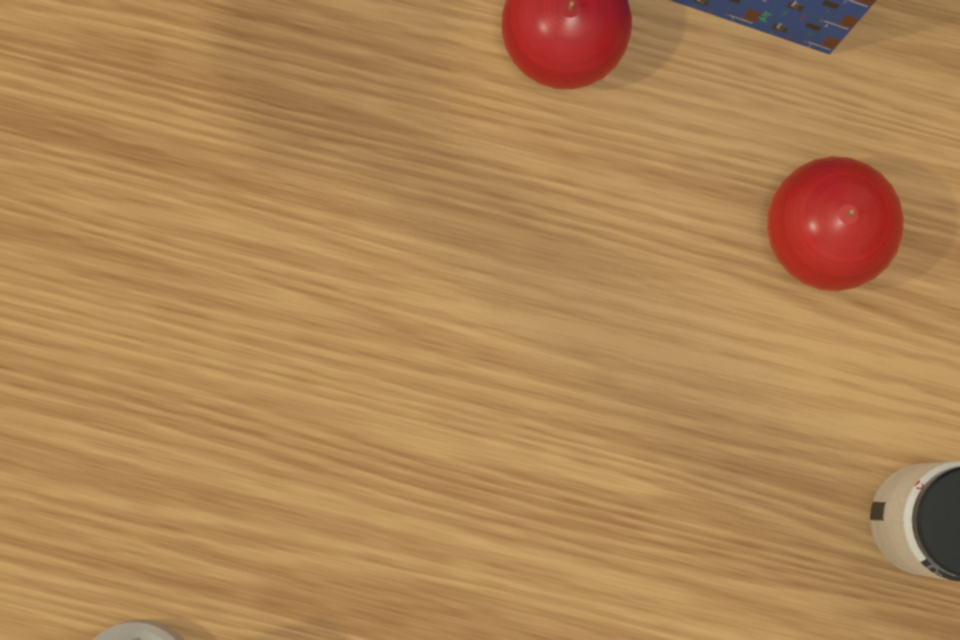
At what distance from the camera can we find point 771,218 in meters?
1.11

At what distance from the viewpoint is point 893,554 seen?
110.1 cm

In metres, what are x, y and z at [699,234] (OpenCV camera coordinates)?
(0.136, -0.053, 1.153)

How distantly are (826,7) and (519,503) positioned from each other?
34.6 cm

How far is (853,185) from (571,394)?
8.32 inches

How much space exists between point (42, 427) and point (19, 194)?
14.4 centimetres

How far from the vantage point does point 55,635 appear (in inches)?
44.23

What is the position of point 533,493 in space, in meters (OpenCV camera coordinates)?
(0.033, 0.106, 1.136)

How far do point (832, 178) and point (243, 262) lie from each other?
14.13 inches

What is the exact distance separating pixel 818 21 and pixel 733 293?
17.2 cm

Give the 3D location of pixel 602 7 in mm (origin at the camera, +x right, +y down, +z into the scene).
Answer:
(72, -183, 1095)

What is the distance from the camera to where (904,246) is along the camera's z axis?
1.16m

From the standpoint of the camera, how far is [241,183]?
3.777 feet

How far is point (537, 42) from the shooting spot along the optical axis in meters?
1.10

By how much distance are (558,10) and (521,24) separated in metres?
0.02

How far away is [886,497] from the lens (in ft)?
3.62

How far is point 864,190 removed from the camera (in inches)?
42.72

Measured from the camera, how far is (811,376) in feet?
3.76
